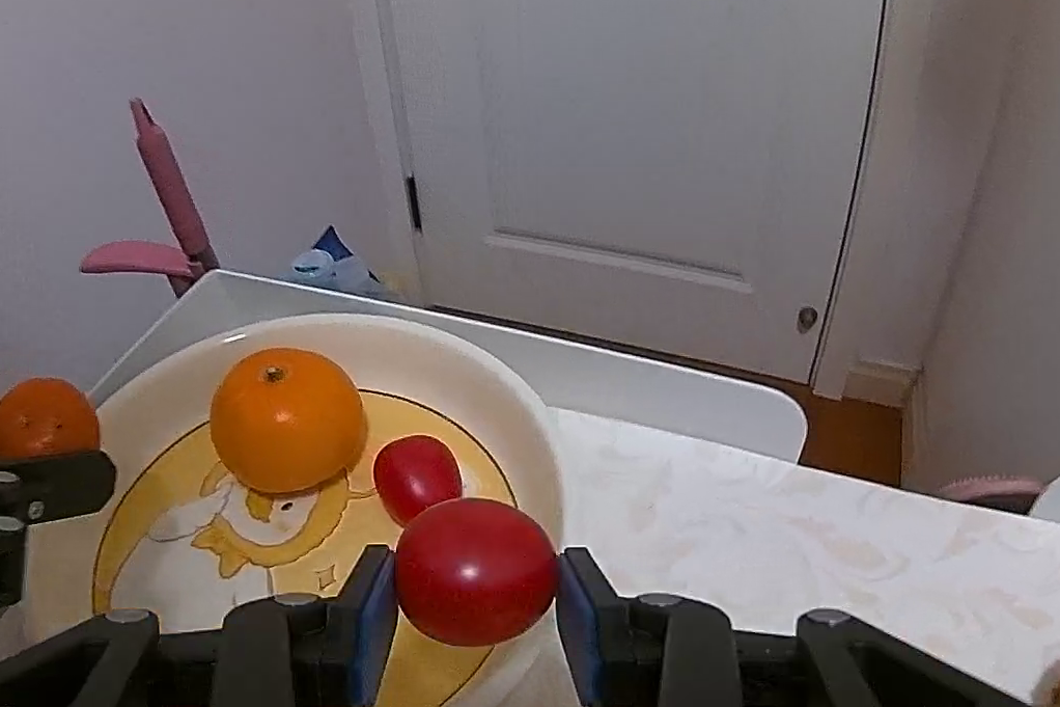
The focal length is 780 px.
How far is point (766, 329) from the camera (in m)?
1.28
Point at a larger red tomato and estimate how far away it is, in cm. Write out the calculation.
Location: (474, 566)
Endpoints: (475, 498), (475, 645)
Size in pixels = 645 − 498 = 147 px
Real size ≈ 2.7 cm
Depth = focal length × real size ÷ size in pixels = 780 × 2.7 ÷ 147 = 14.3 cm
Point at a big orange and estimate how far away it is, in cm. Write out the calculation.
Location: (284, 420)
Endpoints: (215, 447), (357, 390)
Size in pixels = √((357 − 215)² + (447 − 390)²) = 153 px
Real size ≈ 5.7 cm
Depth = focal length × real size ÷ size in pixels = 780 × 5.7 ÷ 153 = 29.1 cm
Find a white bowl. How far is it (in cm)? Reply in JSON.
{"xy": [406, 359], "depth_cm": 31.3}
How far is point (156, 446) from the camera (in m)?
0.30
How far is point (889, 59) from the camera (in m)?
0.87
